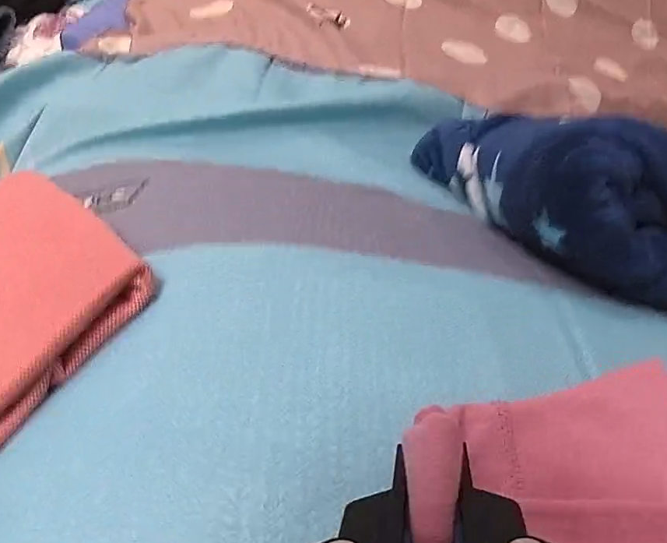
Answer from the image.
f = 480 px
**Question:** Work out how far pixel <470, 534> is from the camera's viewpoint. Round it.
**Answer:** Its depth is about 0.08 metres.

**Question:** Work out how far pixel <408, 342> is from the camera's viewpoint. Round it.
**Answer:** Its depth is about 0.17 metres.

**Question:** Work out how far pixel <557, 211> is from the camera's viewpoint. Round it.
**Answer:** Its depth is about 0.23 metres.

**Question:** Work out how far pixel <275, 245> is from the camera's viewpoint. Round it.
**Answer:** Its depth is about 0.22 metres.

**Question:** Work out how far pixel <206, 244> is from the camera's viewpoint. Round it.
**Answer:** Its depth is about 0.23 metres.

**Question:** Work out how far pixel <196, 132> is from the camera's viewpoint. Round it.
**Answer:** Its depth is about 0.44 metres.

